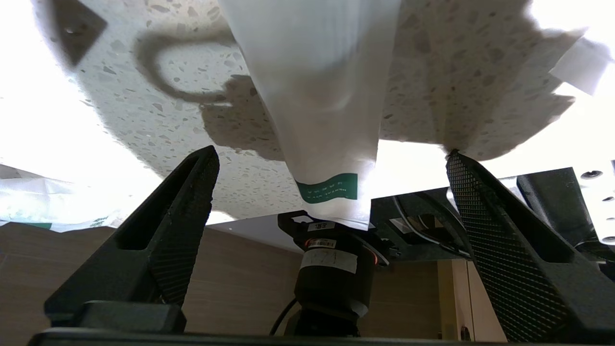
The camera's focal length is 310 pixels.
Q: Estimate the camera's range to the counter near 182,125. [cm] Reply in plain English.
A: Relative to the camera, the counter near 182,125 sits at a depth of 12.2 cm.
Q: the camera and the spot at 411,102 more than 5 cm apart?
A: Yes.
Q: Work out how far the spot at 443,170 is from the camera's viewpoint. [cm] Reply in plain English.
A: The distance between the lens and the spot at 443,170 is 13.9 cm.
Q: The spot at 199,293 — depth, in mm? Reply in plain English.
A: From the viewpoint of this photo, the spot at 199,293 is 1430 mm away.
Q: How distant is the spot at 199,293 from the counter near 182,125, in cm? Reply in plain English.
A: Between the counter near 182,125 and the spot at 199,293, the distance is 149.6 cm.
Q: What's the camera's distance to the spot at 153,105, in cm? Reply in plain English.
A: The spot at 153,105 lies at roughly 11.1 cm from the camera.
